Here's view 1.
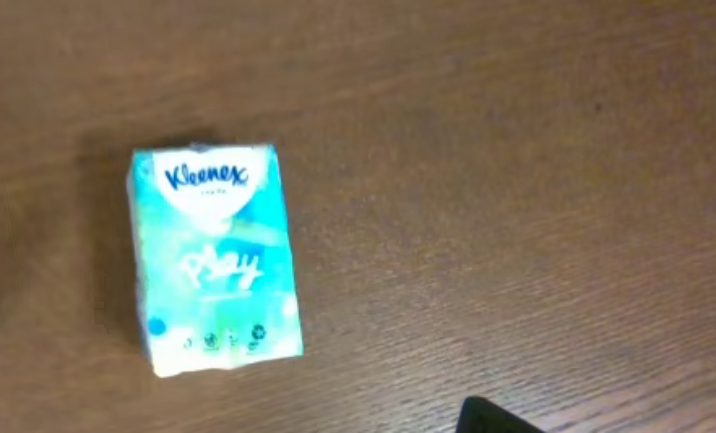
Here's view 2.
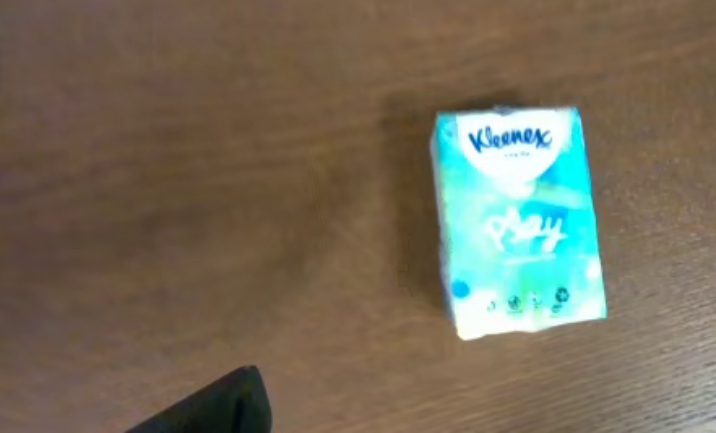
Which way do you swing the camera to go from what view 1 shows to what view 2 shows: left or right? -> left
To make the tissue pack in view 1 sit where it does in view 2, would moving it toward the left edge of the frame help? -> no
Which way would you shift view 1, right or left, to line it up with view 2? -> right
